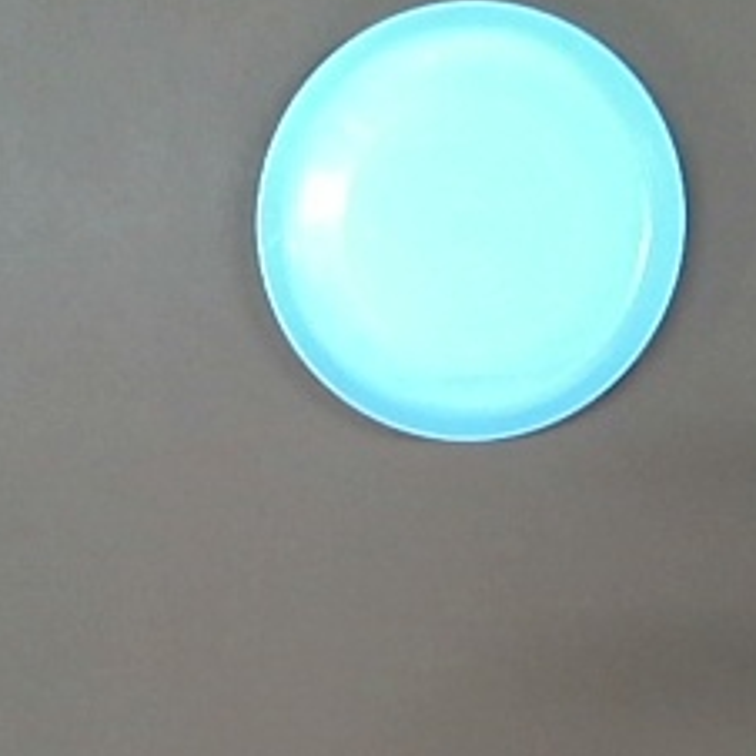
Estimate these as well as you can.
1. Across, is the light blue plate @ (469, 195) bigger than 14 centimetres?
Yes
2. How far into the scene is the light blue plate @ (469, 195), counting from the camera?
56.7 centimetres or so.
